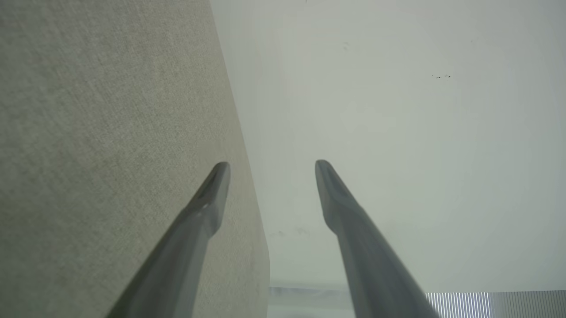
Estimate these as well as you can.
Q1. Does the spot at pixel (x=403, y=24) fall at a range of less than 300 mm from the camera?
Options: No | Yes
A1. No

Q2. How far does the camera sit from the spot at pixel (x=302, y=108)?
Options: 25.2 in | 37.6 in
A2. 25.2 in

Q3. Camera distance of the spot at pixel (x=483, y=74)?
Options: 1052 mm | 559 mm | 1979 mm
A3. 559 mm

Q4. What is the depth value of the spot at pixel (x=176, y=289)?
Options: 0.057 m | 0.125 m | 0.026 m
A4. 0.057 m

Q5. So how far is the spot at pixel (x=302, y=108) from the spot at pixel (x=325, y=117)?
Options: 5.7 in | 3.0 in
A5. 3.0 in

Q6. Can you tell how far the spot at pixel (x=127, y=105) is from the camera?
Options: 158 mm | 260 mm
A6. 158 mm

